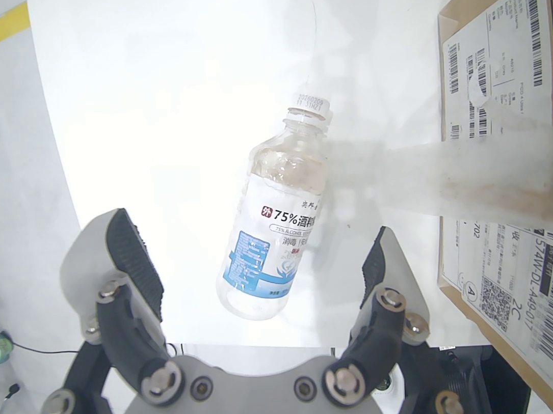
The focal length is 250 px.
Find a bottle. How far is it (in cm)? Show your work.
Location: (279, 206)
Edge pixels: (249, 318), (308, 94)
Apparent size = √((308 - 249)² + (318 - 94)²) = 232 px
Actual size ≈ 17.3 cm
Depth = focal length × actual size / apparent size = 250 × 17.3 / 232 = 18.6 cm
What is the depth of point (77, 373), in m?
0.075
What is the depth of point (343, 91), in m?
0.200
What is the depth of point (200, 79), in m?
0.215
